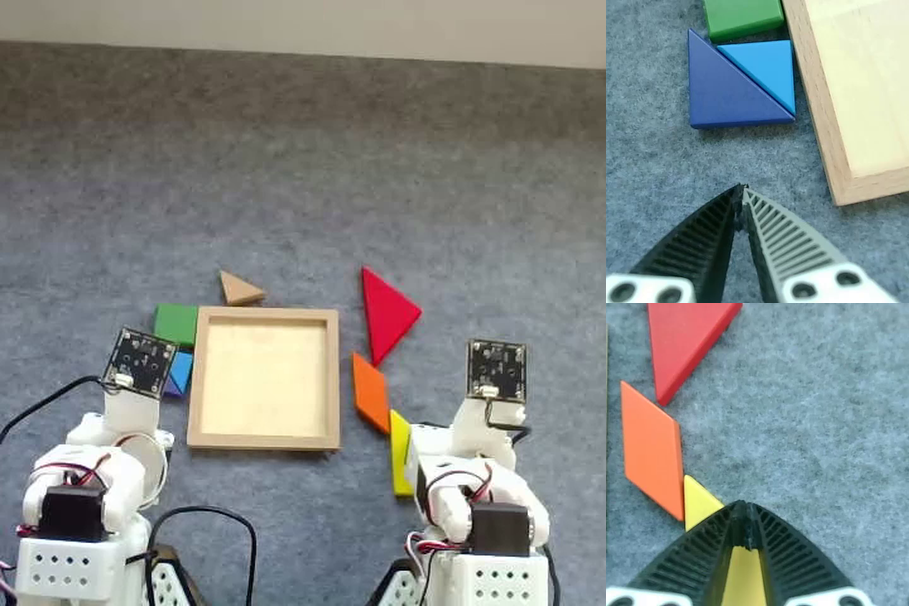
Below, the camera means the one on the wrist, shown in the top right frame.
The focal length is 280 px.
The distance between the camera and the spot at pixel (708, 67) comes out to 128mm.
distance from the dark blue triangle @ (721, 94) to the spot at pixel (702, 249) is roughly 67mm
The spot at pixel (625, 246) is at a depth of 138mm.
